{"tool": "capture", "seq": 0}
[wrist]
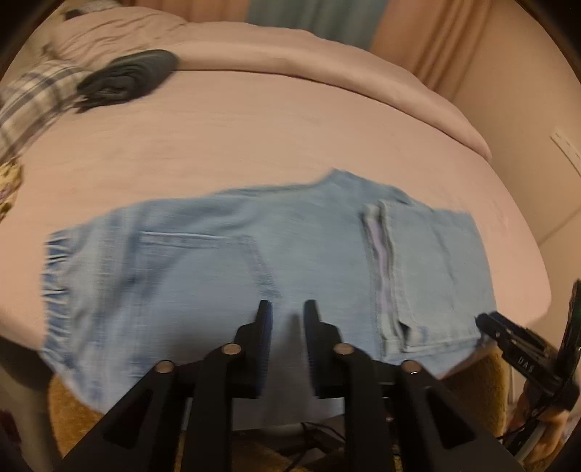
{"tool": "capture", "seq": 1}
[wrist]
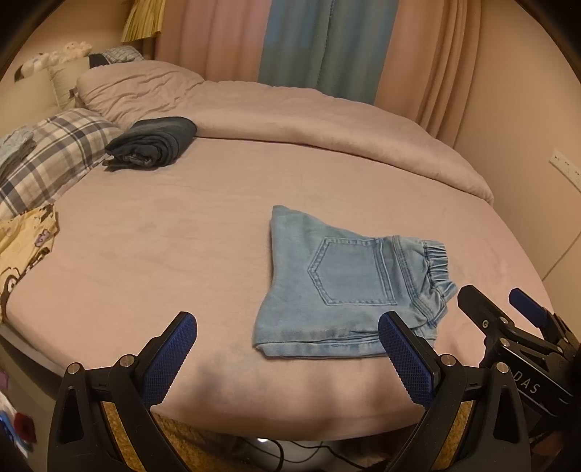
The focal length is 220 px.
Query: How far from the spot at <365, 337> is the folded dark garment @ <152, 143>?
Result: 565 millimeters
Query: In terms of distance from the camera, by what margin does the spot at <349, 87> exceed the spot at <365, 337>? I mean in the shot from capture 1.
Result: 873 millimeters
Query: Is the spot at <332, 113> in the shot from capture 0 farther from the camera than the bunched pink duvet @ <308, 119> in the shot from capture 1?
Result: no
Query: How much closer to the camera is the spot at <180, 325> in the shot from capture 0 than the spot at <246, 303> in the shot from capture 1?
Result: 114 millimeters
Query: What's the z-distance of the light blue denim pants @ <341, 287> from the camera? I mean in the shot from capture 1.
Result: 252 millimeters
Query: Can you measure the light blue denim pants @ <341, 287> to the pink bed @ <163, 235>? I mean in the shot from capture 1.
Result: 264 millimeters
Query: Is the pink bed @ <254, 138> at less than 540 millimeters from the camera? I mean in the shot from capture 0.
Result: yes
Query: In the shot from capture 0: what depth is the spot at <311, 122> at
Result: 333 millimeters
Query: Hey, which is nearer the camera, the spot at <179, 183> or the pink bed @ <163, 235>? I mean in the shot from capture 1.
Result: the pink bed @ <163, 235>
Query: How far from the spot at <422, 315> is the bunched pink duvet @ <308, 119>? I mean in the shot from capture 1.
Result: 634 millimeters
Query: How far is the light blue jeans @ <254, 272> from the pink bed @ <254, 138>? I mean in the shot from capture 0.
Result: 198 millimeters
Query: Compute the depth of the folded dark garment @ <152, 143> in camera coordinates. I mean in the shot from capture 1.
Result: 417 millimeters
